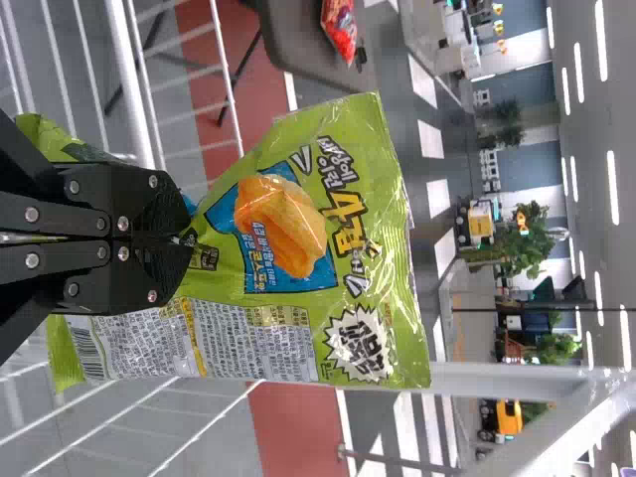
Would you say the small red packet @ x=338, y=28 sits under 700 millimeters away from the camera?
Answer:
No
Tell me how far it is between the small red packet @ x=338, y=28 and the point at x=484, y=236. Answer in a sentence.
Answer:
That's roughly 6915 millimeters.
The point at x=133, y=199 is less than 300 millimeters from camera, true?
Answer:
Yes
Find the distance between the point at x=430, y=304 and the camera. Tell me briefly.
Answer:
Roughly 5252 millimeters.
